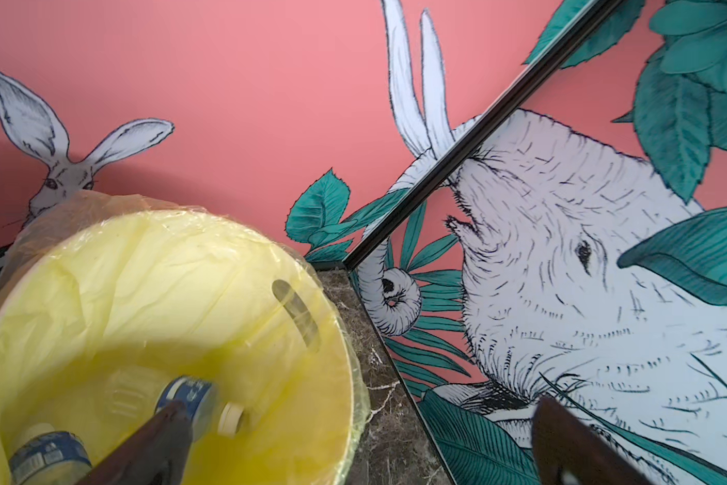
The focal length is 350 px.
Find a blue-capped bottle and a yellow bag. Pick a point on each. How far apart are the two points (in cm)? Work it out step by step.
Blue-capped bottle: at (142, 389), depth ≈ 41.9 cm
Yellow bag: at (142, 281), depth ≈ 35.1 cm
Gap across the image ≈ 13.9 cm
Depth gap = 41.9 - 35.1 = 6.8 cm
Straight-line distance = √(gap across the image² + depth gap²) = √(13.9² + 6.8²) = 15.5 cm
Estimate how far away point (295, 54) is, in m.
0.442
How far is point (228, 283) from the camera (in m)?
0.396
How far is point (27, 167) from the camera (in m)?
0.379
